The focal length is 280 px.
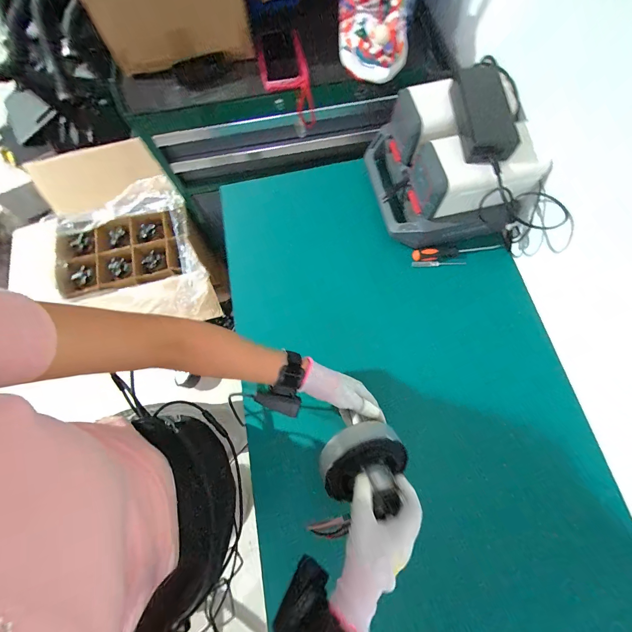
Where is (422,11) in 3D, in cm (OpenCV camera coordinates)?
(25.1, -71.9, 66.9)

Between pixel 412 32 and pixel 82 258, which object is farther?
pixel 82 258

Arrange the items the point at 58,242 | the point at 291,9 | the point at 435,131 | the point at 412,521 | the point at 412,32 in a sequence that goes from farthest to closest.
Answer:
1. the point at 58,242
2. the point at 412,32
3. the point at 291,9
4. the point at 435,131
5. the point at 412,521

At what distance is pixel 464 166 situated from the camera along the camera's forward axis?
0.473 m

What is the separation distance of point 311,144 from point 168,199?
642mm

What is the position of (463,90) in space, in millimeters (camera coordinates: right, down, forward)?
(263, -404, 506)

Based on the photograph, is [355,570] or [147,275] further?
[147,275]

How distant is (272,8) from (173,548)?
2.999ft

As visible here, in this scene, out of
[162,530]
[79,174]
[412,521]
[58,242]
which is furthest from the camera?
[79,174]

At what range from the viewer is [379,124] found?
2.294 ft

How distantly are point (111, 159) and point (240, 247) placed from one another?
2.272 feet

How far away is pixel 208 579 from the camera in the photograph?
367 millimetres

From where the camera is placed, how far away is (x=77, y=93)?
40.70 inches

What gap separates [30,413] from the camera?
0.194 metres

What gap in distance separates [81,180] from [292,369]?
1353mm

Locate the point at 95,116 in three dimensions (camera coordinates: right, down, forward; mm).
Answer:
(-872, -789, 1119)

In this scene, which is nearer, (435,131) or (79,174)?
(435,131)

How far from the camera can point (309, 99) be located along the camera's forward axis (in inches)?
25.05

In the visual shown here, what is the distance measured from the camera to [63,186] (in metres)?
1.197

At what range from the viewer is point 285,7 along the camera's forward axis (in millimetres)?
572

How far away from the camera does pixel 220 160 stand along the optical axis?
72.1cm

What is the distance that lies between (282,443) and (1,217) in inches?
80.95

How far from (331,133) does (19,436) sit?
2.522ft
